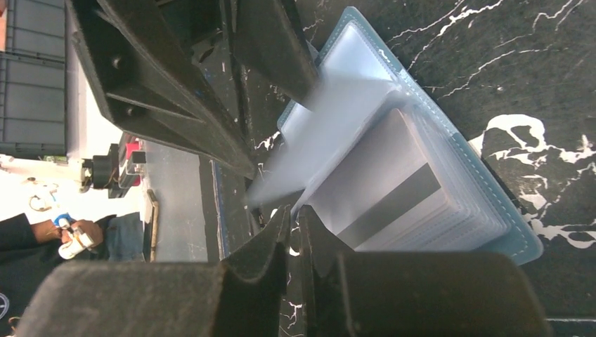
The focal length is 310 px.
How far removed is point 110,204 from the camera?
47.50 inches

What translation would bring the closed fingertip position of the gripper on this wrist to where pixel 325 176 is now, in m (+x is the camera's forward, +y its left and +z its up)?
(0.032, -0.018, 0.016)

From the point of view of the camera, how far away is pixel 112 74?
0.140 meters

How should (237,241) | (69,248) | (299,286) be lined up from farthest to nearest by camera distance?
(69,248), (237,241), (299,286)

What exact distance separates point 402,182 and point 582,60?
74mm

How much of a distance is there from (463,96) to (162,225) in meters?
0.596

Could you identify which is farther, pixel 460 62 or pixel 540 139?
pixel 460 62

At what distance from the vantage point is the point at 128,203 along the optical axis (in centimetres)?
103.0

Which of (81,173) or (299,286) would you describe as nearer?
(299,286)

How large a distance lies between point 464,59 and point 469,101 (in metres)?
0.020

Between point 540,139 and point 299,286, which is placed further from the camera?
point 299,286

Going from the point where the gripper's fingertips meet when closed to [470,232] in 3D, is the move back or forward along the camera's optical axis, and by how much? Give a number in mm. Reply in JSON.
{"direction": "back", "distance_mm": 31}

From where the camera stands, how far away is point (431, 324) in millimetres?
29

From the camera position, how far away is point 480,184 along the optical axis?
127mm

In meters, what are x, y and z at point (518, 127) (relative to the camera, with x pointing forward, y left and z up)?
(0.119, -0.087, 0.018)

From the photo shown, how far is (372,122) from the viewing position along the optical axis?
15.3cm

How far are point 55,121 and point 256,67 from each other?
2.291 meters

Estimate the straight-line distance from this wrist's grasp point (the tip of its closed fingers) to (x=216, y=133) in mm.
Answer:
53

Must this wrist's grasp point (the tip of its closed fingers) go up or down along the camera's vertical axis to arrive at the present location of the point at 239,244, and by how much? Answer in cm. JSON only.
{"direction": "down", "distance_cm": 6.0}

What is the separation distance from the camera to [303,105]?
8.05 inches

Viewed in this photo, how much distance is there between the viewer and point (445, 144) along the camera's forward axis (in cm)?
13.5

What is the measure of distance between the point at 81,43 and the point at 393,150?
0.141 metres

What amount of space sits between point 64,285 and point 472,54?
15.7 cm

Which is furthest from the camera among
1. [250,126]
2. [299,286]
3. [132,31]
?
[250,126]

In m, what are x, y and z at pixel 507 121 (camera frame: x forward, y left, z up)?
(0.123, -0.085, 0.020)

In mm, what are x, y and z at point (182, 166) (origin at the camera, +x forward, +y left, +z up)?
(487, 186, 9)

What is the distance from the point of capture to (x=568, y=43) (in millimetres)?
107
